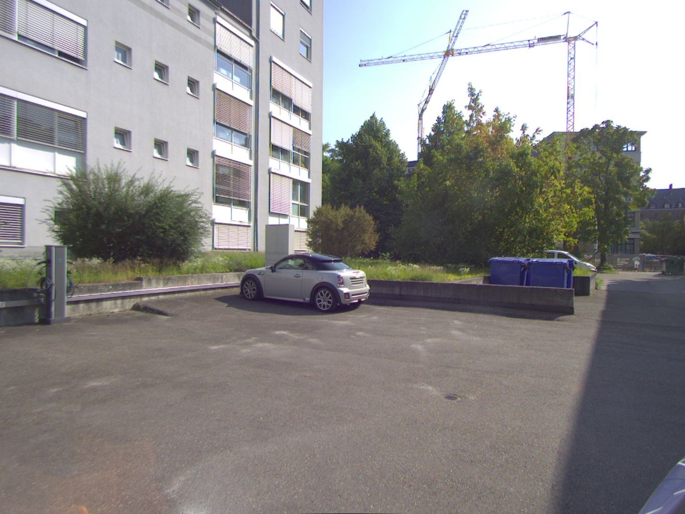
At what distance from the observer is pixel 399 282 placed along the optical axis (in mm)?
12079

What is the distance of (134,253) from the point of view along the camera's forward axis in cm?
1190

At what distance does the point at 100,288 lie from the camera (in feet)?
31.5

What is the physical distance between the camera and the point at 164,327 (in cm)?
800

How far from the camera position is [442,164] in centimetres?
2050

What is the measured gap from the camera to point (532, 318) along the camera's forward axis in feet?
30.8

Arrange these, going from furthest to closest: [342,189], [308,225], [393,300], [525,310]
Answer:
[342,189] → [308,225] → [393,300] → [525,310]

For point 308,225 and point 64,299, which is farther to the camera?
point 308,225

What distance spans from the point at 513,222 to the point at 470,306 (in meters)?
10.4

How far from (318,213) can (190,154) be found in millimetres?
7259

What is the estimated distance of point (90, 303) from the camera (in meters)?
9.39

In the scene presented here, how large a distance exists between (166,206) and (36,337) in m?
5.08

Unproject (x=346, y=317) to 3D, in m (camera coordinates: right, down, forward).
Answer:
(0.09, 1.30, 9.56)

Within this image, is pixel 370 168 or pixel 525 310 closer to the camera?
pixel 525 310

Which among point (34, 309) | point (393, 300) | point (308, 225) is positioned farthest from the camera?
point (308, 225)

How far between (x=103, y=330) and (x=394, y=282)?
24.0 feet

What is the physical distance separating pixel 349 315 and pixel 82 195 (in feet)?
25.5

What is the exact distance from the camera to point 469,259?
65.3 feet

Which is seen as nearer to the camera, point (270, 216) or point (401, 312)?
point (401, 312)

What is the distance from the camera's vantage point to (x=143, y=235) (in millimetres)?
11176

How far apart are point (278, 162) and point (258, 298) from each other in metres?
14.7

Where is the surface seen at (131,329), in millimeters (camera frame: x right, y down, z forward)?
(-3874, 1276, 7909)

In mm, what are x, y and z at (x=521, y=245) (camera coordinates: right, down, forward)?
(8825, -535, 20726)
